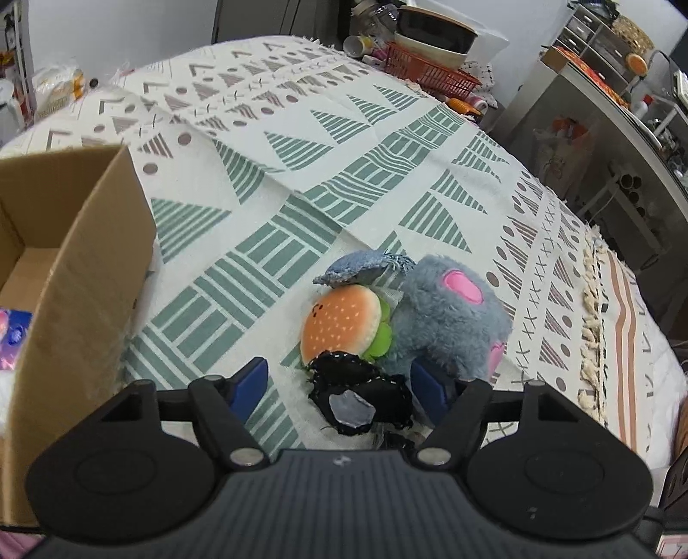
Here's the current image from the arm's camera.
Going straight from the surface at (305, 231) to the surface at (325, 215) covers 2.1 cm.
The surface at (325, 215) is at a depth of 25.3 cm.
Depth-wise, of the surface at (321, 76) and the surface at (241, 225), the nearer is the surface at (241, 225).
